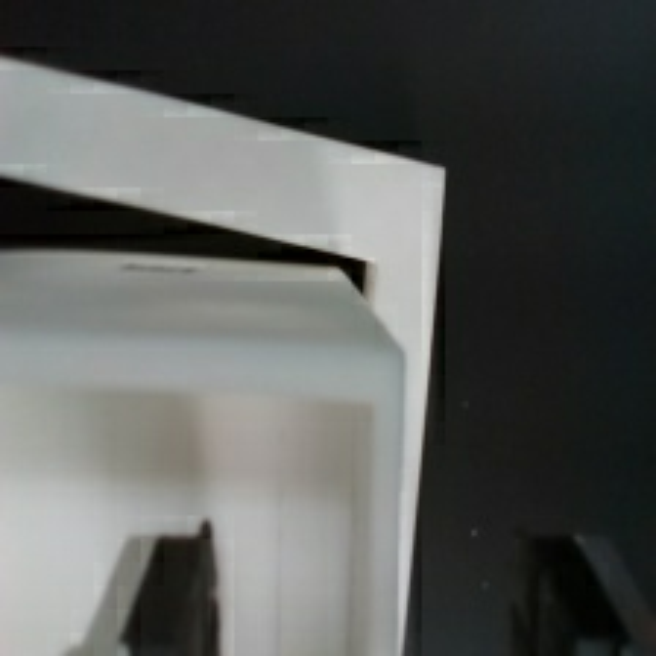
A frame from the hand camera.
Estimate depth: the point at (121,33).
Maybe 6.6in.

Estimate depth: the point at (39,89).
Maybe 5.6in.

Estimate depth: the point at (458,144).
Maybe 7.0in.

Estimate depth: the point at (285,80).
Maybe 6.8in.

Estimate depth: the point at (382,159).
Maybe 5.8in.

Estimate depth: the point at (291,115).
Maybe 6.8in.

